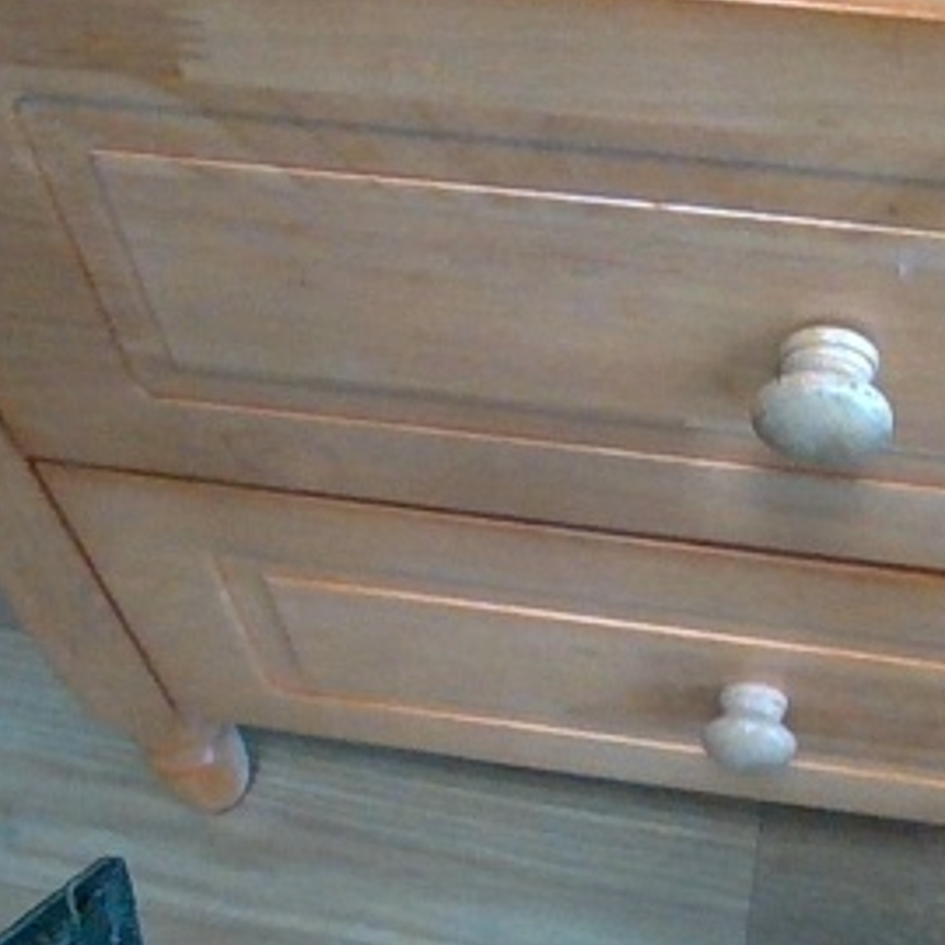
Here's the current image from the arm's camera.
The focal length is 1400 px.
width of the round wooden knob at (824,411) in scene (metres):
0.02
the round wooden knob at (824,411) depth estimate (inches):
10
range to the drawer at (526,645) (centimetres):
39
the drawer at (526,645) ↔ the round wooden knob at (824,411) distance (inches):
6
